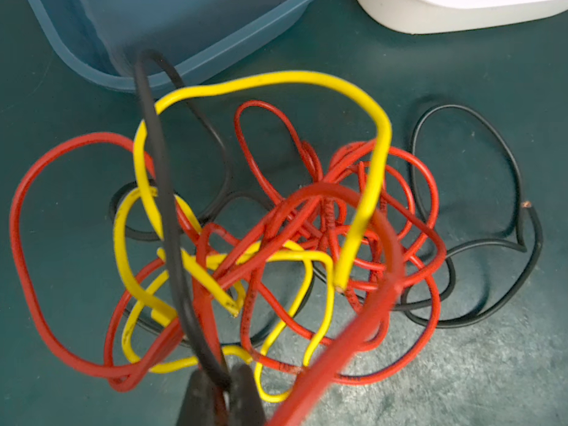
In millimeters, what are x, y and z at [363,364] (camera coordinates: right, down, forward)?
(42, 80, 262)

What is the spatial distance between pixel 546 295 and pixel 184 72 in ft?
0.774

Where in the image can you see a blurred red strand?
[321, 381]

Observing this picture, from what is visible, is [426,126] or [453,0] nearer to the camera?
[453,0]

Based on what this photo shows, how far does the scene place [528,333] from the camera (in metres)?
0.272

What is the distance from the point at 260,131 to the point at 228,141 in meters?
0.020

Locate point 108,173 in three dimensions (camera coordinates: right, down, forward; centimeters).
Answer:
(-11.1, -2.3, 24.4)

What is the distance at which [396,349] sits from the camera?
26.4 centimetres

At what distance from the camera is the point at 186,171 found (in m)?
0.249

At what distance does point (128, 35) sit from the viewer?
0.786 ft

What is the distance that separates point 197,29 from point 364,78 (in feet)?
0.355

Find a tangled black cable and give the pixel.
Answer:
(167, 202)

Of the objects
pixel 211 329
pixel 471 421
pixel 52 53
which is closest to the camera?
pixel 211 329

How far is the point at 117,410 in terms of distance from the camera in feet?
0.810

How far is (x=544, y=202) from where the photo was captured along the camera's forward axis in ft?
0.895

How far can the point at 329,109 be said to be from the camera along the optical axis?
0.258m

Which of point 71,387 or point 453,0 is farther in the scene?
point 71,387

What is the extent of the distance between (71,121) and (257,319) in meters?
0.163

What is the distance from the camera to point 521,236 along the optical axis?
271 millimetres
